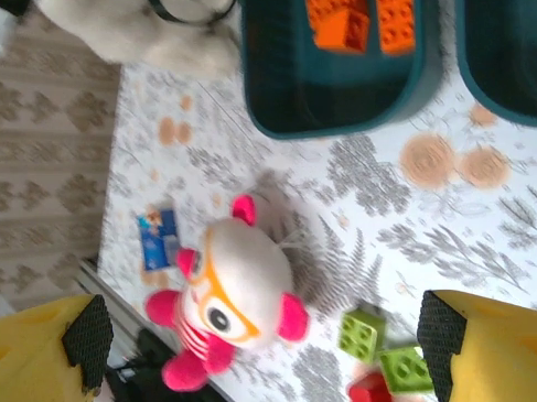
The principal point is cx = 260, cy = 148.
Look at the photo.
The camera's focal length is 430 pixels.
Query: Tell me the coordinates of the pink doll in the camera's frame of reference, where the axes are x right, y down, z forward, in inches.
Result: (-0.8, 5.2, 14.4)
